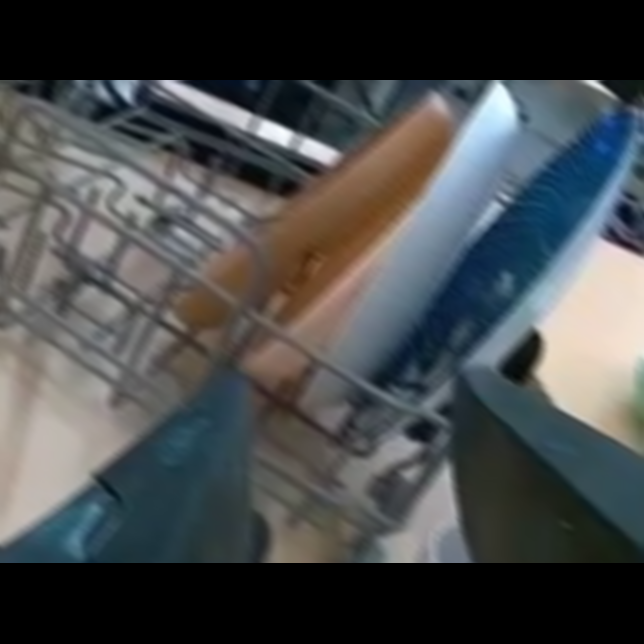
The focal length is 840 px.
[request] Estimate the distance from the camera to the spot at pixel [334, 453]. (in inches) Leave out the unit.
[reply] 18.4
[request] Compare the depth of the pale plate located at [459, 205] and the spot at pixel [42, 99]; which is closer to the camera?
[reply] pale plate located at [459, 205]
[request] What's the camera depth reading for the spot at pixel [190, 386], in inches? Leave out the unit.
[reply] 18.1
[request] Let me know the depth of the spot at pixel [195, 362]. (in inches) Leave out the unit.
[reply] 18.5
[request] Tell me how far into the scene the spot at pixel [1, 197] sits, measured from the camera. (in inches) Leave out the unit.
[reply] 20.4
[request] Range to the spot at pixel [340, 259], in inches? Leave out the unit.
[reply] 15.3
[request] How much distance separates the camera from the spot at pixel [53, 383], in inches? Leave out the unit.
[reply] 16.1
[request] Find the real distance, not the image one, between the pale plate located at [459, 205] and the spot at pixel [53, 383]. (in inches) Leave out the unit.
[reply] 8.4
